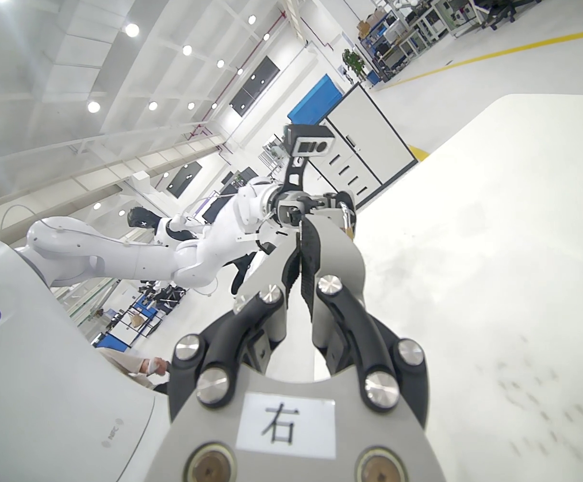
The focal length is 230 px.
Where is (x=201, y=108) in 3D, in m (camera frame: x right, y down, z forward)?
(-2.480, -3.668, 5.977)

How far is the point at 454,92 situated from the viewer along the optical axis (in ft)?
7.757

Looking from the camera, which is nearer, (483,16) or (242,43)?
(483,16)

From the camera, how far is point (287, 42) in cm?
544.7

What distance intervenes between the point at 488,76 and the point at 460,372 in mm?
2978

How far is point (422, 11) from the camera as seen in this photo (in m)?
3.939

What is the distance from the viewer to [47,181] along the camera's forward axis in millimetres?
3787

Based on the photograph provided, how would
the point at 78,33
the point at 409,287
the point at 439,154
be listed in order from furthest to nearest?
1. the point at 78,33
2. the point at 439,154
3. the point at 409,287

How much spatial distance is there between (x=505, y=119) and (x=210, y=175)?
6.328 m

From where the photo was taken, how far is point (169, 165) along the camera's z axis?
19.011 feet

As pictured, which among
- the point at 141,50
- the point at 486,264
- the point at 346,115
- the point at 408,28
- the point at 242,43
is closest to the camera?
the point at 486,264

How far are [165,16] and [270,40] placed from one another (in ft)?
9.329

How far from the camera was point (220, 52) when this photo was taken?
5127 mm

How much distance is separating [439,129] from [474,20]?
118.76 inches

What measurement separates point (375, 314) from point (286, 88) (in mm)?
6651

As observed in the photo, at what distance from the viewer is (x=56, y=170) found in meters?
3.827

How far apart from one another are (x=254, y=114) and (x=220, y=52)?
161.2cm

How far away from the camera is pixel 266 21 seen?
5266 mm

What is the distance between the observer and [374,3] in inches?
168.68

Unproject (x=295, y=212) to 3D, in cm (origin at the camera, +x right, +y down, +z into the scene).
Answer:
(0.5, -3.8, 29.3)

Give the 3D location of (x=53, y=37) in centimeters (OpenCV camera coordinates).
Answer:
(-320.1, -271.8, 244.5)

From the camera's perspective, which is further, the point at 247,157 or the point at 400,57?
the point at 247,157
